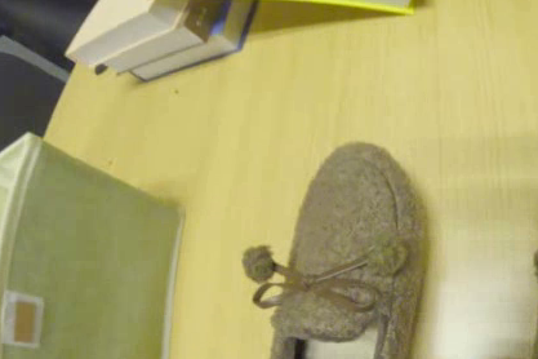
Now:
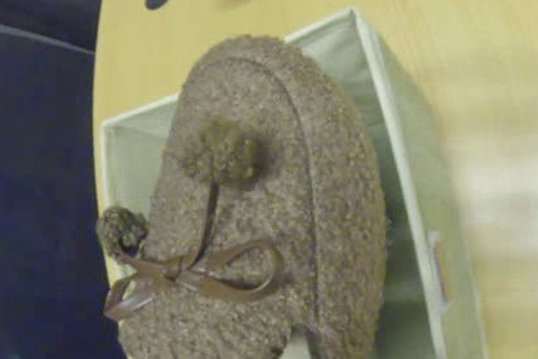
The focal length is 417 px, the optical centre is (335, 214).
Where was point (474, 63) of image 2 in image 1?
[225, 177]
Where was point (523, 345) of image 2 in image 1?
out of view
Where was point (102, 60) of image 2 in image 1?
[62, 103]
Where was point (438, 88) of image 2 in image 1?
[193, 195]
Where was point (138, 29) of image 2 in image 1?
[86, 87]
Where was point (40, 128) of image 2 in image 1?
hidden
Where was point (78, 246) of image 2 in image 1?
hidden
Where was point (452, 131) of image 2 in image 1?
[186, 236]
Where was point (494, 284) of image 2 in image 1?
out of view
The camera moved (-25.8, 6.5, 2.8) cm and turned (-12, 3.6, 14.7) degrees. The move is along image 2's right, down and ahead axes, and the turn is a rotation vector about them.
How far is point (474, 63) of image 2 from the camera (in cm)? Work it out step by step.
Match in image 1: (225, 177)
Lens distortion: too large to triangulate
Depth ~ 32.2 cm
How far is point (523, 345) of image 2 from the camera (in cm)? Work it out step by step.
Match in image 1: out of view, so can't triangulate
Depth ~ 31.1 cm
